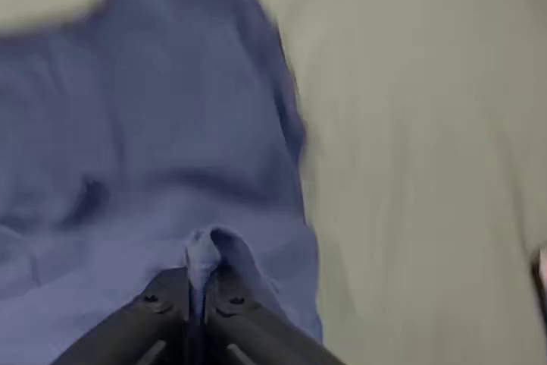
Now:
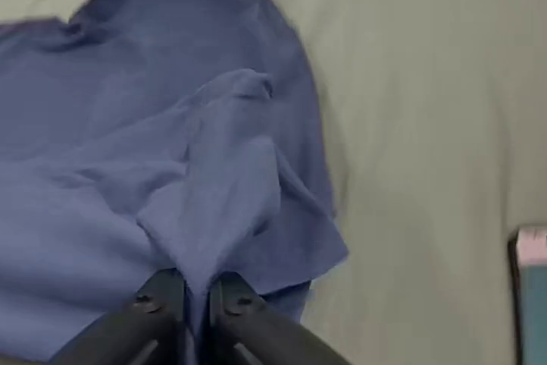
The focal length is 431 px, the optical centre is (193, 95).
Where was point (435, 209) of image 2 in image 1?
[458, 242]
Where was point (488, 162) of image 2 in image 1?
[499, 189]
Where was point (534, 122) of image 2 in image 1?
[535, 143]
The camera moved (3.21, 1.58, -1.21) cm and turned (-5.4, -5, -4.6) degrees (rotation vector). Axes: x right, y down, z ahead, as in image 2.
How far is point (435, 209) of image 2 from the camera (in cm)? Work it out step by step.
Match in image 1: (458, 242)
Lens distortion: too large to triangulate
Depth by eye ≈ 24.4 cm
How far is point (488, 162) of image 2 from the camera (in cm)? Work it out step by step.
Match in image 1: (499, 189)
Lens distortion: too large to triangulate
Depth by eye ≈ 25.6 cm
